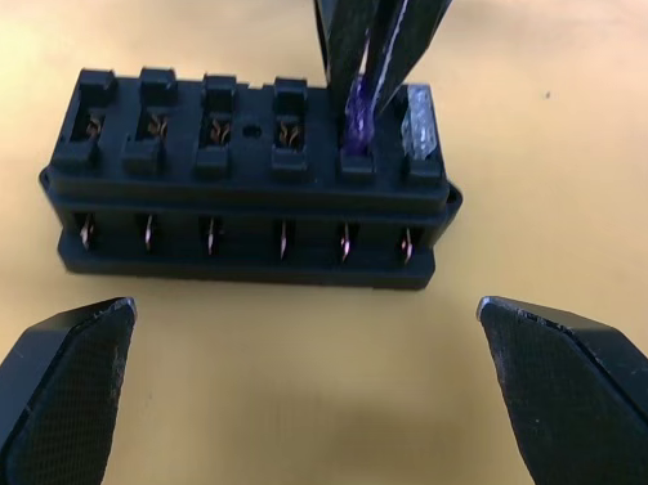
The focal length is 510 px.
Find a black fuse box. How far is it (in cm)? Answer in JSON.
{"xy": [215, 178], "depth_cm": 11.0}
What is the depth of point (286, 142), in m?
0.118
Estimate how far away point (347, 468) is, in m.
0.103
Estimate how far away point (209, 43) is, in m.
0.172
